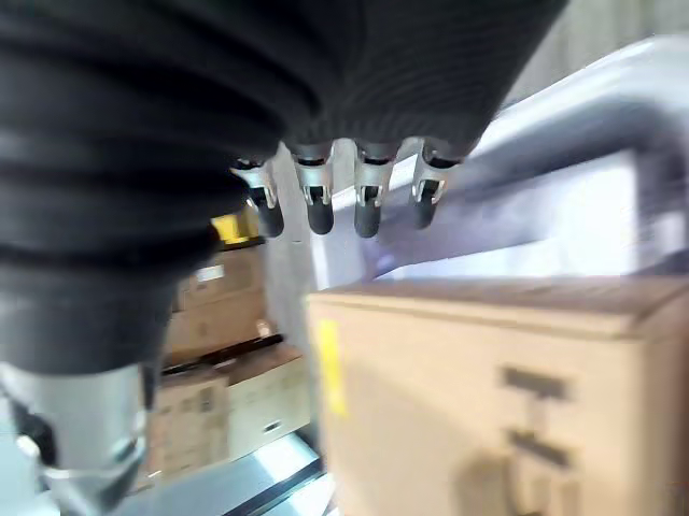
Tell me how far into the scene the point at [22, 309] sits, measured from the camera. Looks like 64mm.
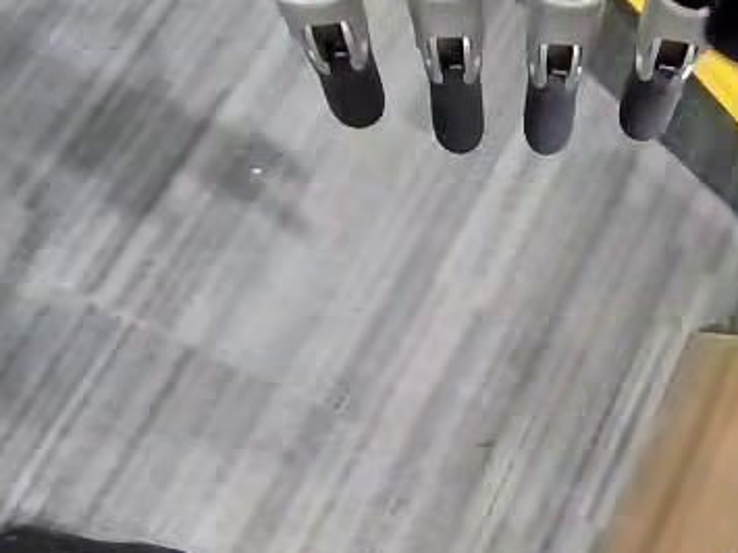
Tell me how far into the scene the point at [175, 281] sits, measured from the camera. Looks like 637mm.
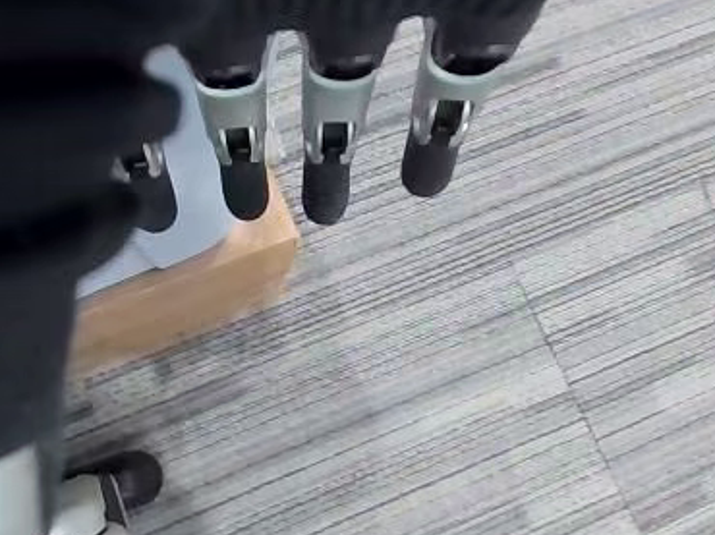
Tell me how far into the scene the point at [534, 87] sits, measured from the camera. Looks like 766mm.
